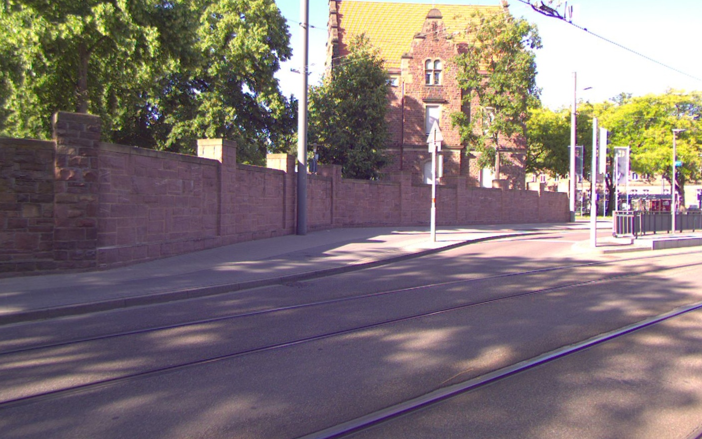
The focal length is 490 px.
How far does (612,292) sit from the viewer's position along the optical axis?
8.73m

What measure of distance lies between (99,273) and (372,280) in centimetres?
483

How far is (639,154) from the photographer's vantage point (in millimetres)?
49742

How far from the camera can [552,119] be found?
62.1 m

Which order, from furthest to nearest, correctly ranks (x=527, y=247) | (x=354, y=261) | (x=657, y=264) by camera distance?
1. (x=527, y=247)
2. (x=657, y=264)
3. (x=354, y=261)

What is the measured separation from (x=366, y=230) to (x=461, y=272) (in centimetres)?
893

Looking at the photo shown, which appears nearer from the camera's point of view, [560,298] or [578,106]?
[560,298]

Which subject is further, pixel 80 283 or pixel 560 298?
pixel 560 298

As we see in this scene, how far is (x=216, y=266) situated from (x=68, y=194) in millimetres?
2924

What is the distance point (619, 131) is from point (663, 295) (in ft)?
182

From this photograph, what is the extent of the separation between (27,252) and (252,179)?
23.4 ft

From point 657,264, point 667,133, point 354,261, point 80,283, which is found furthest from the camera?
point 667,133

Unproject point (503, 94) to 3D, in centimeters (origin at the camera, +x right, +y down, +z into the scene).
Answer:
(1139, -902, 3792)

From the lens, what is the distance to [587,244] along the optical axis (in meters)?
16.0

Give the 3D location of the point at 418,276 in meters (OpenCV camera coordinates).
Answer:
(1.29, 1.06, 9.90)

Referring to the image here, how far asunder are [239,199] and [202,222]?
194cm

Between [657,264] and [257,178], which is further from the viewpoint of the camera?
[257,178]

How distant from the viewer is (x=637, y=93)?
5146cm

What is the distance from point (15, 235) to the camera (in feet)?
26.1

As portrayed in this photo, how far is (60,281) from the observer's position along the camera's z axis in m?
7.47

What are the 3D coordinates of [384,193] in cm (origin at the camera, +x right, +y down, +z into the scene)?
(156, -118, 2391)

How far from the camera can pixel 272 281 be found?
349 inches

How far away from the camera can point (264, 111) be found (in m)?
35.2
